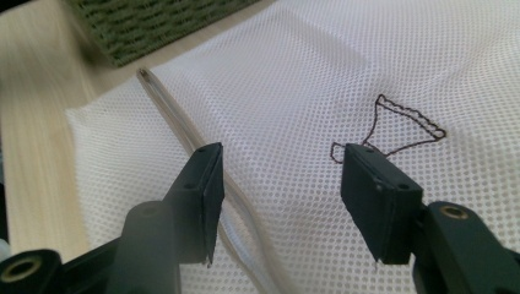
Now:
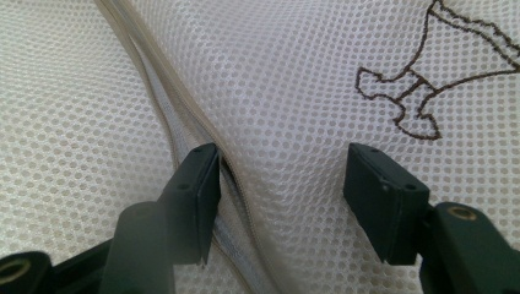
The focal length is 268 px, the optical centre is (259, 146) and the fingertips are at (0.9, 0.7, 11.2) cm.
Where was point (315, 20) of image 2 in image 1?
[301, 113]
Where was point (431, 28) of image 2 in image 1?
[379, 114]
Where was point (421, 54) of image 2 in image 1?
[373, 131]
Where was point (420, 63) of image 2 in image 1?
[373, 137]
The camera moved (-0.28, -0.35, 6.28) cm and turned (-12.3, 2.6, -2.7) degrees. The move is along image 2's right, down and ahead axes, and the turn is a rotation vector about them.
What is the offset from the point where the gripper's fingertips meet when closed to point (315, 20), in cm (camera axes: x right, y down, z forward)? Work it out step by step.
In image 1: (301, 113)
Lens distortion: small
With the camera's turn undone = (301, 113) rotated by (12.3, -2.6, 2.7) degrees = (293, 54)
Parallax in y = 54 − 20 = 34 px
Pixels from centre = 54 − 146 = -92 px
Depth = (focal length × move down − pixels from centre × move ahead) / parallax = (268 × (-0.35) − (-92) × 6.28) / 34 = (-93.8 − (-577.76)) / 34 = 483.96 / 34 = 14.2 cm
Right of the camera = (x − centre x) × depth / focal length = (315 − 259) × 14.2 / 268 = 3.0 cm
Down from the camera = (y − centre y) × depth / focal length = (20 − 146) × 14.2 / 268 = -6.7 cm
From the fingertips = (right, down, depth) − fingertips = (3.0, -6.7, 14.2) − (0.9, 0.7, 11.2) = (2.1, -7.4, 3.0) cm
Between the fingers? no
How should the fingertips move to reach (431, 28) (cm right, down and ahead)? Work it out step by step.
In image 1: (379, 114)
Lens distortion: small
With the camera's turn undone = (379, 114) rotated by (12.3, -2.6, 2.7) degrees = (373, 60)
Parallax in x = 373 − 431 = -58 px
Pixels from centre = 373 − 259 = 114 px
Depth = (focal length × move right − pixels from centre × move ahead) / parallax = (268 × (-0.28) − 114 × 6.28) / (-58) = (-75.04 − 715.92) / (-58) = -790.96 / (-58) = 13.6 cm
Right of the camera = (x − centre x) × depth / focal length = (431 − 259) × 13.6 / 268 = 8.7 cm
Down from the camera = (y − centre y) × depth / focal length = (28 − 146) × 13.6 / 268 = -6.0 cm
From the fingertips = (right, down, depth) − fingertips = (8.7, -6.0, 13.6) − (0.9, 0.7, 11.2) = (7.8, -6.7, 2.4) cm
Between the fingers? no
